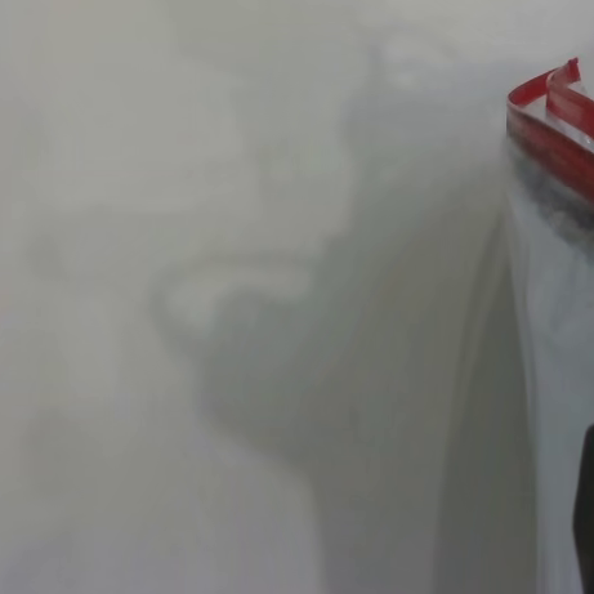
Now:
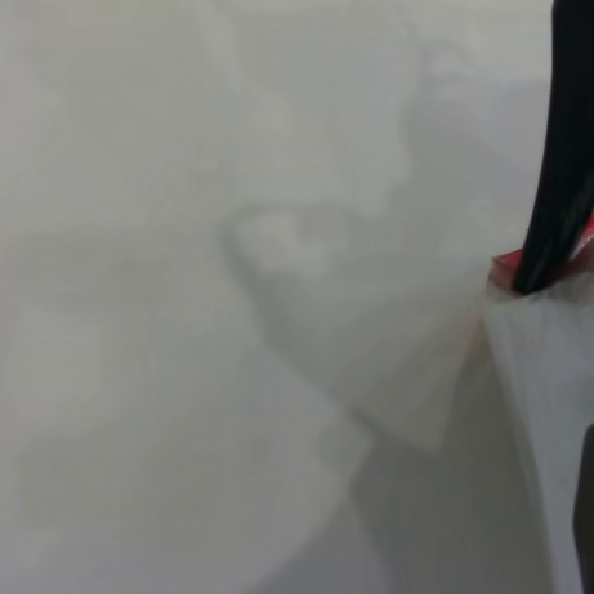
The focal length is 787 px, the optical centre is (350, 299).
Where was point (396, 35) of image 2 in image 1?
[345, 37]
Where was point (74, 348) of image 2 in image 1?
[35, 417]
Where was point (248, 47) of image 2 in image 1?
[191, 69]
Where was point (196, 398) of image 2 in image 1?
[165, 455]
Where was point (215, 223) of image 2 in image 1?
[172, 264]
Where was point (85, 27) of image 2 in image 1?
[21, 68]
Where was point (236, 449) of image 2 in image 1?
[210, 504]
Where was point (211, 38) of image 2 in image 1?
[153, 63]
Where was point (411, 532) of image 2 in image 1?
[397, 571]
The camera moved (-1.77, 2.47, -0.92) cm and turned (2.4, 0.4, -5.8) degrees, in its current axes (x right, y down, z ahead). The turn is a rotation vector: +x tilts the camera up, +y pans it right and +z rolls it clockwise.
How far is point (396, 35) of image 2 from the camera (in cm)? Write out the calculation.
In image 1: (345, 37)
Lens distortion: small
With the camera's turn undone = (345, 37) rotated by (-2.4, -0.4, 5.8) degrees = (364, 74)
Disparity in y = 74 − 35 = 39 px
Pixels from centre = 74 − 299 = -225 px
Depth = (focal length × move down − pixels from centre × move ahead) / disparity = (787 × 2.47 − (-225) × (-0.92)) / 39 = (1943.89 − 207) / 39 = 1736.89 / 39 = 44.5 cm
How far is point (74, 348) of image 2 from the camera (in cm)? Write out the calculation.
In image 1: (35, 417)
Lens distortion: small
With the camera's turn undone = (35, 417) rotated by (-2.4, -0.4, 5.8) degrees = (14, 418)
Disparity in y = 418 − 348 = 70 px
Pixels from centre = 418 − 299 = 119 px
Depth = (focal length × move down − pixels from centre × move ahead) / disparity = (787 × 2.47 − 119 × (-0.92)) / 70 = (1943.89 − (-109.48)) / 70 = 2053.37 / 70 = 29.3 cm
